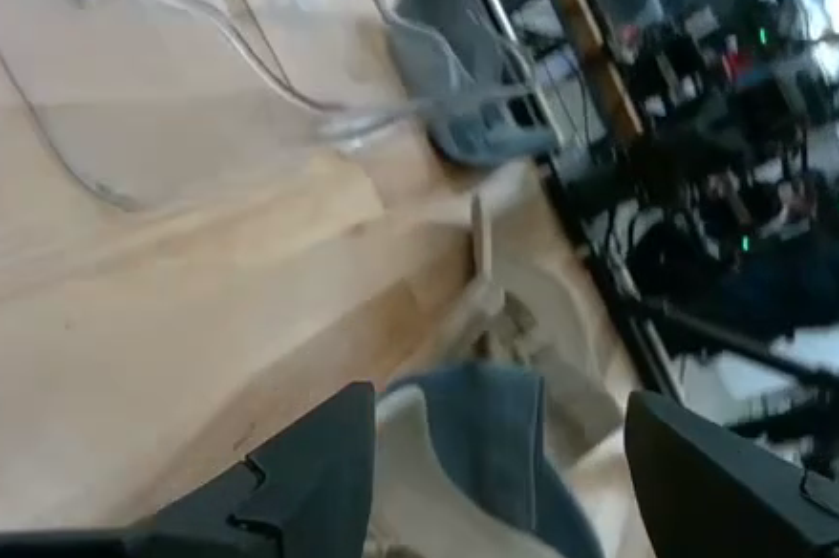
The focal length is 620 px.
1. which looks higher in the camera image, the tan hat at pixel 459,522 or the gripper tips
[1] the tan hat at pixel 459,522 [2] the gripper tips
[2]
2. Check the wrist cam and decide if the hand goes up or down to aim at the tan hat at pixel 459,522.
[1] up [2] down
[2]
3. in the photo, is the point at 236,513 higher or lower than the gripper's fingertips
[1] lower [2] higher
[1]
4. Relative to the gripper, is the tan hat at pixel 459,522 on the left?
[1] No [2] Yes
[2]
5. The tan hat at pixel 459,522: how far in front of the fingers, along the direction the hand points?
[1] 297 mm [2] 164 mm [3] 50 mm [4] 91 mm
[2]
